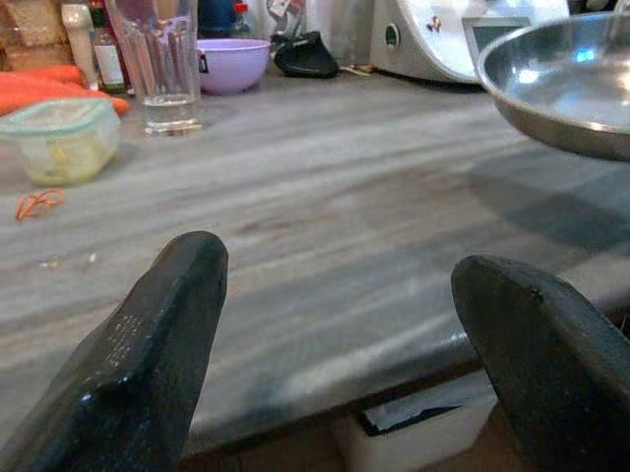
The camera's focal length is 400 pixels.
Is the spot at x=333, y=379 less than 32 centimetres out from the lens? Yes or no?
yes
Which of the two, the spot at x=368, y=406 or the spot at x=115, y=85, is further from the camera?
spot at x=115, y=85
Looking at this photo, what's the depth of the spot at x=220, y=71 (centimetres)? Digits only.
52.7
